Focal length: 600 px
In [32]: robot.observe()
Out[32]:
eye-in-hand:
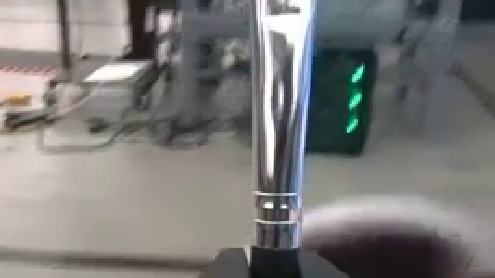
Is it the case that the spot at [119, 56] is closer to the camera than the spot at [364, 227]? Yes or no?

no

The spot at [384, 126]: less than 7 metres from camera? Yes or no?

yes

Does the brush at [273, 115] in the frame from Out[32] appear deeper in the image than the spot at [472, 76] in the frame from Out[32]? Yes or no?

no

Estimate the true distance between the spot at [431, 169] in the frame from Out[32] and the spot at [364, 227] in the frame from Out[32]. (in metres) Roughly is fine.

2.6

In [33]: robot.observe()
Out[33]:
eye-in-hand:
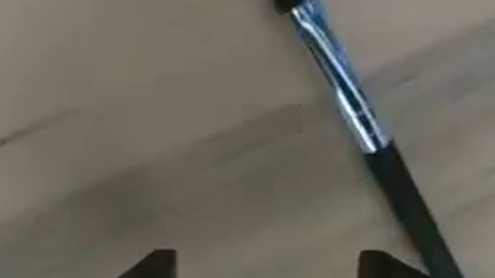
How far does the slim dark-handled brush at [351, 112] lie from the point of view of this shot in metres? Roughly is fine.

0.1

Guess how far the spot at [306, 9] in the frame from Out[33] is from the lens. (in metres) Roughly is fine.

0.1

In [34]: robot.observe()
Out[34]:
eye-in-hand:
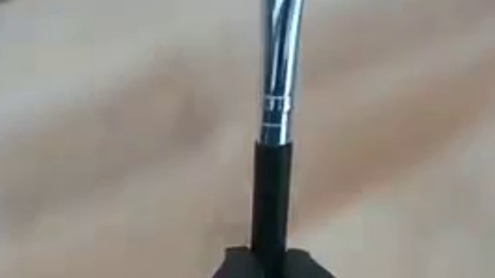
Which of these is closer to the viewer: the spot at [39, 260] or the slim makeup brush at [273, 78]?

slim makeup brush at [273, 78]

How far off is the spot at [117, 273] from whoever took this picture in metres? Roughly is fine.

0.2

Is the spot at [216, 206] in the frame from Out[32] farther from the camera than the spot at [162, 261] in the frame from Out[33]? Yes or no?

yes

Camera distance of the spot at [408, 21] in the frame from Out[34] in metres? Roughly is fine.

0.3

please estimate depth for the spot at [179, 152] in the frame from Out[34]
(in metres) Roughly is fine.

0.2

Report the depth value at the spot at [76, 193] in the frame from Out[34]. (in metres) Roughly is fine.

0.2

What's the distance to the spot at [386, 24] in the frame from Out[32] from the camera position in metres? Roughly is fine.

2.7

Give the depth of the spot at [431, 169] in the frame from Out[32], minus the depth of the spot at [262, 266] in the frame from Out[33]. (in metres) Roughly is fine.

2.5

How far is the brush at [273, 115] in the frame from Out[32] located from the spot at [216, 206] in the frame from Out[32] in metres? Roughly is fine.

2.1

